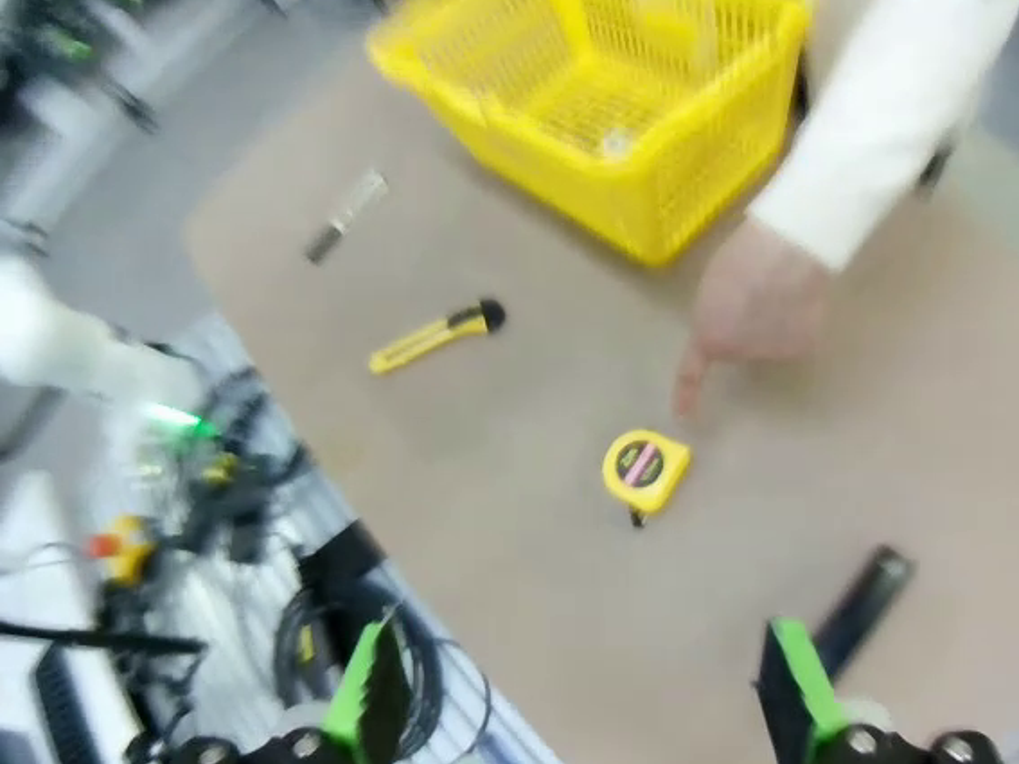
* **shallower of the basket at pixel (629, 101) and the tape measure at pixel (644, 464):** the tape measure
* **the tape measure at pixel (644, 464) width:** 0.059 m
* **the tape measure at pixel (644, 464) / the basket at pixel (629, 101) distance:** 0.422 m
